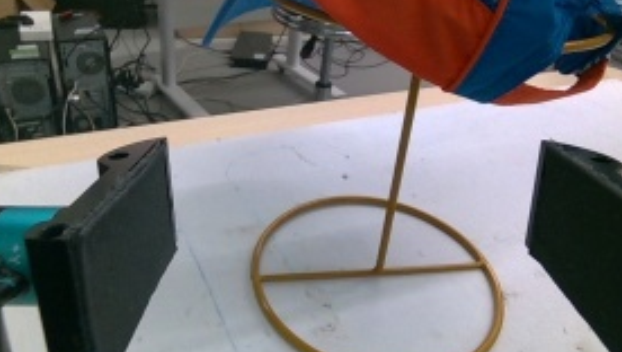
**camera to the surface at 249,222 distance pls
Give it in cm. Reply in plain English.**
Approximately 36.1 centimetres.

**Please report the distance between the lens and the surface at 278,253. Give it in cm. Reply in plain English.**
I'd estimate 33.6 centimetres.

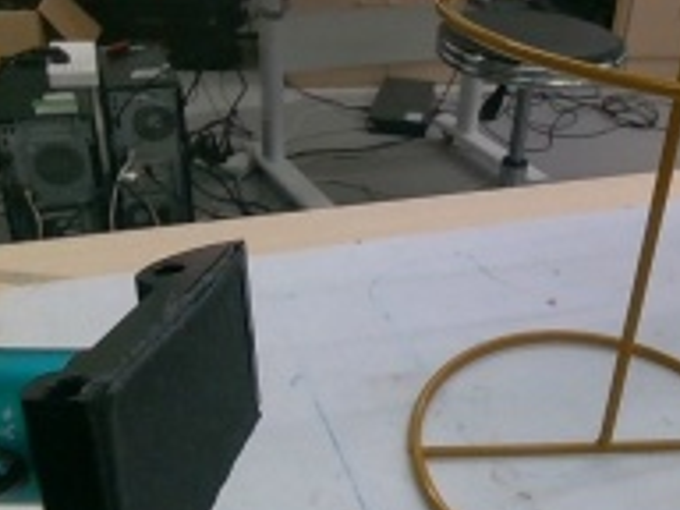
**camera to the surface at 263,299 distance pls
Give it in cm. Reply in plain English.**
Approximately 42.2 centimetres.

**Please report the distance between the lens and the surface at 359,122. Give it in cm. Reply in plain English.**
I'd estimate 250.6 centimetres.

